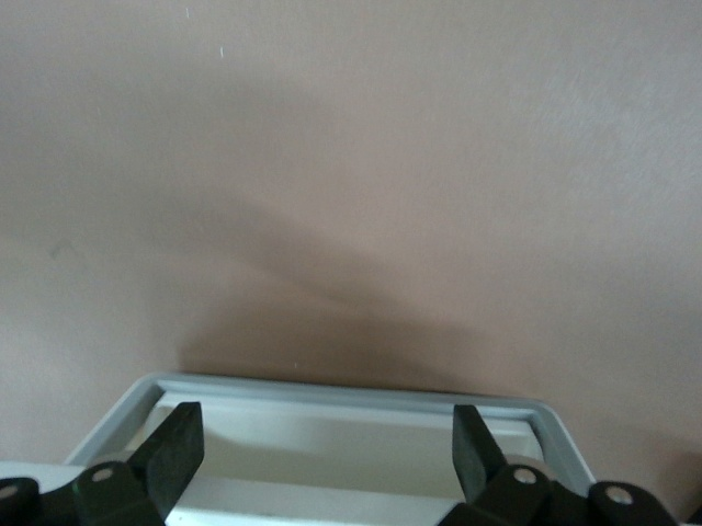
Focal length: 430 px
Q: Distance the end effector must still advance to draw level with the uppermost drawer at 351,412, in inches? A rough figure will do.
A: Approx. 4 inches.
